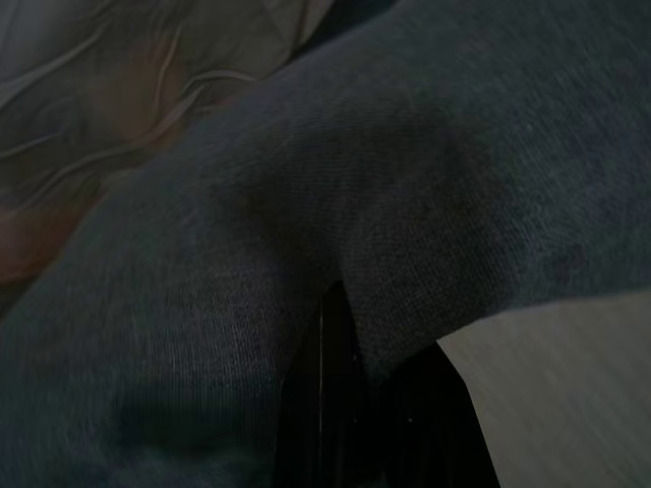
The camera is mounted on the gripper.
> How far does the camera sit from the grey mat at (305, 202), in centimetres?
About 11.1 centimetres.
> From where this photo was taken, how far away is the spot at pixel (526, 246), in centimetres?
About 6.4 centimetres.
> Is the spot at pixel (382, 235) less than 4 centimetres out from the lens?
No.
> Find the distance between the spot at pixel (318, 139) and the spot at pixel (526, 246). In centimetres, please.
About 7.0 centimetres.
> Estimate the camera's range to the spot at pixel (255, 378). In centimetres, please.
About 9.6 centimetres.
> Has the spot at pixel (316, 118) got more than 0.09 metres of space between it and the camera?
Yes.
